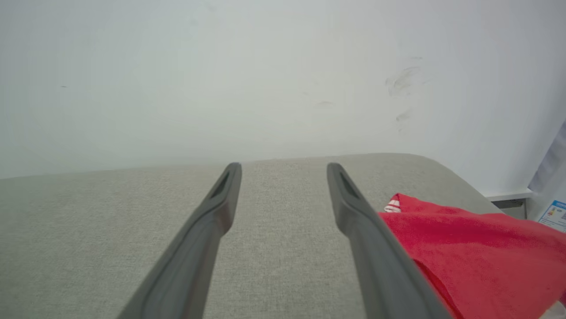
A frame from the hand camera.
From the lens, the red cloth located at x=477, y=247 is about 7.6 inches away.
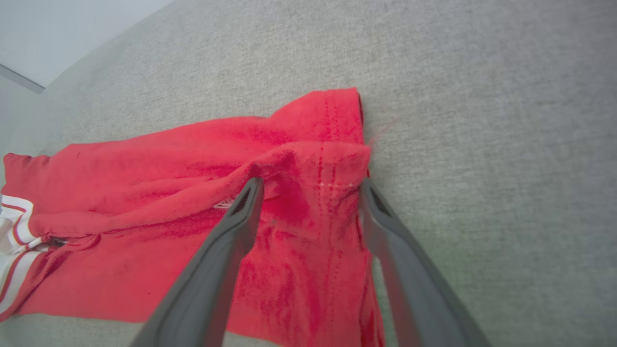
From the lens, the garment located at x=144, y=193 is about 6.8 inches away.
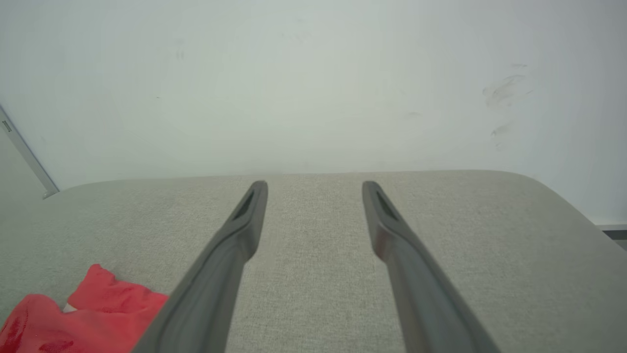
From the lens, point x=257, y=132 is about 24.9 inches away.
